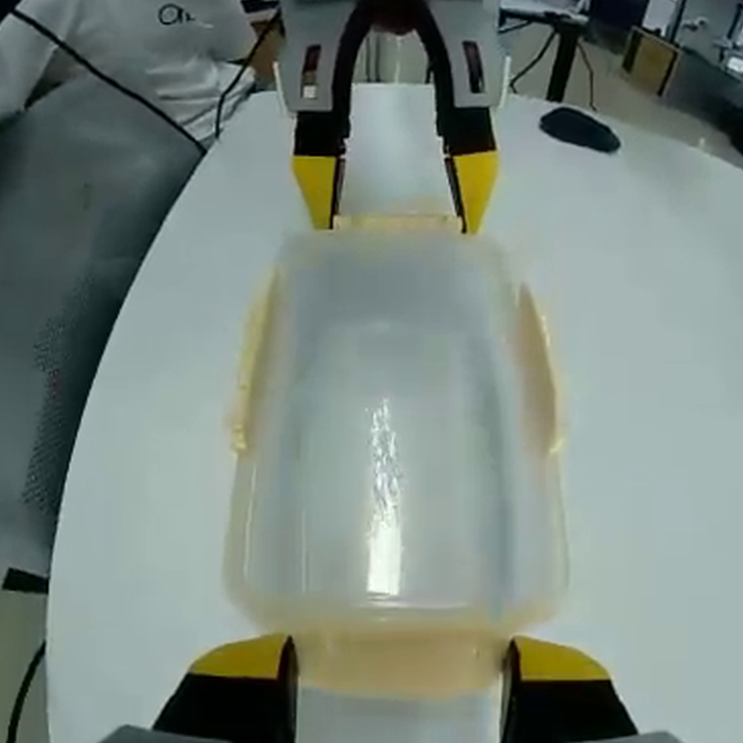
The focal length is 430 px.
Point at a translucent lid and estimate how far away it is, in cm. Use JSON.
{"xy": [396, 510], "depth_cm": 18.7}
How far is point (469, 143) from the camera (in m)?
0.162
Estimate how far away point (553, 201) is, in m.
0.327
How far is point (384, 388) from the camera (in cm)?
21.3
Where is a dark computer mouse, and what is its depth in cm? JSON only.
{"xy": [563, 124], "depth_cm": 38.5}
